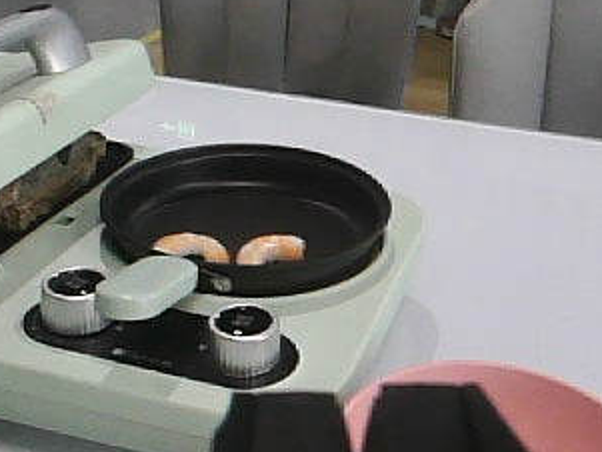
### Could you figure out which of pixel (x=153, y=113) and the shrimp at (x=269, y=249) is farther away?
Pixel (x=153, y=113)

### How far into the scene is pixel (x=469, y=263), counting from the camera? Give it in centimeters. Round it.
67 centimeters

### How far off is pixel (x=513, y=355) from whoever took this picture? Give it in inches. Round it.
23 inches

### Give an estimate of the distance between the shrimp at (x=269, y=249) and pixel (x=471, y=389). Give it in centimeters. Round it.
43 centimeters

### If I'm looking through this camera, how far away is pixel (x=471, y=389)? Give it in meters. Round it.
0.11 meters

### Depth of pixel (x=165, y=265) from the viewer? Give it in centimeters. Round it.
46 centimeters

